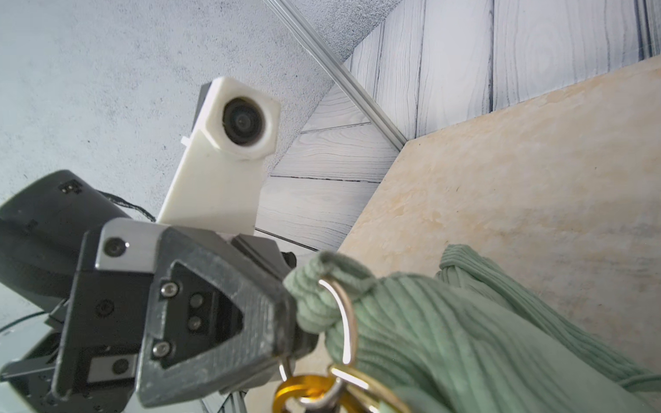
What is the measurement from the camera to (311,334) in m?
0.077

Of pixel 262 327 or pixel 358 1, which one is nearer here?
pixel 262 327

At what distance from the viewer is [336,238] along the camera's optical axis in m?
0.742

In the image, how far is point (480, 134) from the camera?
1.710 feet

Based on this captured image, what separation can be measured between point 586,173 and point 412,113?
0.436 meters

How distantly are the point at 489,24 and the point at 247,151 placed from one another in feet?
1.641

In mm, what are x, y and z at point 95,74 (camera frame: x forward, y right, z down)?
(563, -421, -220)

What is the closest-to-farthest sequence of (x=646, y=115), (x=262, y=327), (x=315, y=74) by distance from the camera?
(x=262, y=327) → (x=646, y=115) → (x=315, y=74)

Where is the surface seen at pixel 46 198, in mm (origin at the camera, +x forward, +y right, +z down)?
(162, -149, -3)

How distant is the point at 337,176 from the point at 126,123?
443mm

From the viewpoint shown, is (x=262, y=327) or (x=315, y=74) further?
(x=315, y=74)

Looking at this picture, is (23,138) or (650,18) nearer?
(650,18)

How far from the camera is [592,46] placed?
0.388 meters

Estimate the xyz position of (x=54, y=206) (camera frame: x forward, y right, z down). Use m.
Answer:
(0.163, -0.146, 0.000)

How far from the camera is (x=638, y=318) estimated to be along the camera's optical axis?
0.674ft

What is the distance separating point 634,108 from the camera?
31.8 cm

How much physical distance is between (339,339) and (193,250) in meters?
0.063

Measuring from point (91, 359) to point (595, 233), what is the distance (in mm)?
381

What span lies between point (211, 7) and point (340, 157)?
0.398m

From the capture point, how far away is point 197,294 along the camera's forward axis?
0.115 m

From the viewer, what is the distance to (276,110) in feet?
0.491

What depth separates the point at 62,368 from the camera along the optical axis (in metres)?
0.111

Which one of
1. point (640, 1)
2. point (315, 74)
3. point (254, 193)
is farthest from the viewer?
point (315, 74)
